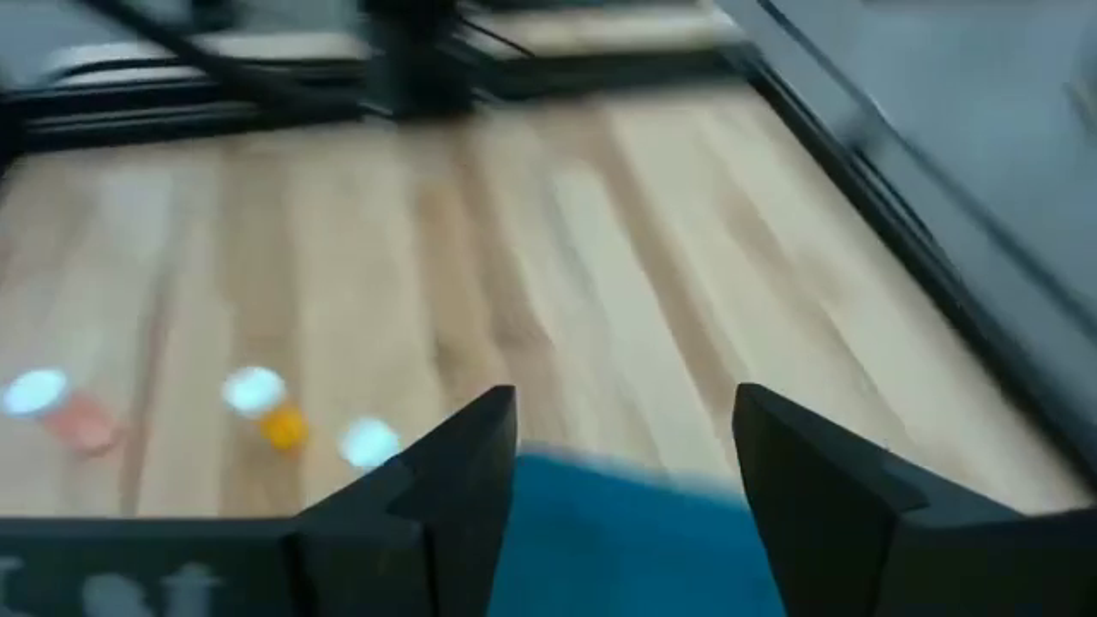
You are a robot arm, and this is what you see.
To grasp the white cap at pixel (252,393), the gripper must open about 2.9 cm.
